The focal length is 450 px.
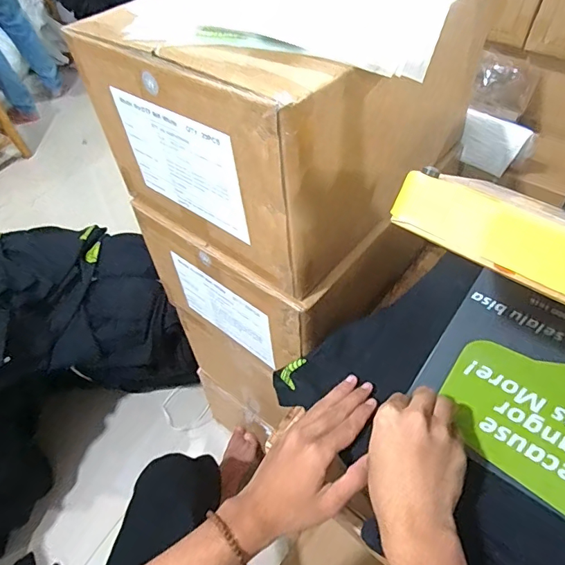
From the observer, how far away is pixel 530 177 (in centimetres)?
74.2

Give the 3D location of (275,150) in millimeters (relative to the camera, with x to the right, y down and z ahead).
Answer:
(-7, -118, 395)

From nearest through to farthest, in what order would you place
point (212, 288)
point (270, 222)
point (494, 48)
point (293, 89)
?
point (293, 89), point (270, 222), point (212, 288), point (494, 48)

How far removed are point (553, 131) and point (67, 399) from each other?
1224 mm

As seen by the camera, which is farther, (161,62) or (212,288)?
(212,288)

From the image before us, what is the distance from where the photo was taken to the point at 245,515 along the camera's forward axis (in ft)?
1.398

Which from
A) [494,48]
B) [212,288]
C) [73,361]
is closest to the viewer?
[212,288]

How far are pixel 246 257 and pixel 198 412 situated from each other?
814mm

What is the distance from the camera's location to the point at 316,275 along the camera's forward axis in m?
0.554

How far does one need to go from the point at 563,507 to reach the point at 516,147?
500mm

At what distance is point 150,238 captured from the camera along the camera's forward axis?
0.755 meters

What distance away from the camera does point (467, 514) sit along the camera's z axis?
0.431 m

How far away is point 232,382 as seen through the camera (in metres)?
1.030

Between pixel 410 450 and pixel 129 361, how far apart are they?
78.6cm

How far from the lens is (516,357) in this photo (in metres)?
0.520

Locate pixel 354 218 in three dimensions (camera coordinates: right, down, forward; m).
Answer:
(0.090, -0.081, 0.561)

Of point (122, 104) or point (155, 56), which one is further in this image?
point (122, 104)

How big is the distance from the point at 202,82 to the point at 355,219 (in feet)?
0.828

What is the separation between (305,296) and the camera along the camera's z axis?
55.2 centimetres

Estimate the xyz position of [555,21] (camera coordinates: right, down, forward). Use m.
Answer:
(0.429, -0.411, 0.683)

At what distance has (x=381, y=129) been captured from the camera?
50.4 cm

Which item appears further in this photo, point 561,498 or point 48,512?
point 48,512

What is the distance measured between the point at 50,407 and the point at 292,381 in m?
0.754
